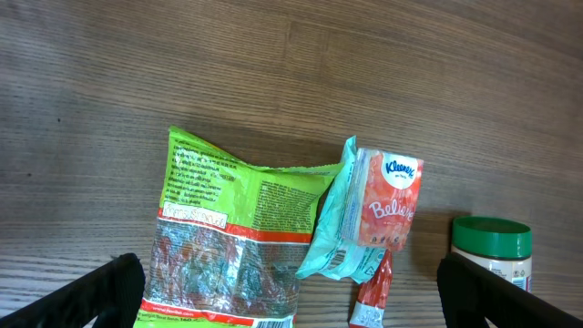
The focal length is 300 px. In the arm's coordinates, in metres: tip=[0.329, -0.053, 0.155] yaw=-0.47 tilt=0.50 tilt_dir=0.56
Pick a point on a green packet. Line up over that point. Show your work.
Green packet: pixel (238, 208)
Spot straight below the gripper: (243, 201)
Gap right in the picture ≈ -0.004 m
Gap up in the picture ≈ -0.005 m
Picture right, in the arm's axes = (cos(yaw), sin(yaw)) = (cos(-0.47), sin(-0.47)) = (0.892, -0.453)
Picture up, in the arm's axes = (-sin(yaw), cos(yaw)) = (0.453, 0.892)
Move = gap right * picture right + gap up * picture up = -0.004 * (0.892, -0.453) + (-0.005) * (0.453, 0.892) = (-0.006, -0.003) m
Goal = tip + move = (0.329, -0.053) + (-0.006, -0.003) = (0.323, -0.056) m
Distance to move = sqrt((-0.006)^2 + (-0.003)^2) = 0.007 m
Lined up before the move (within 0.02 m)? 0.007 < 0.02, so yes
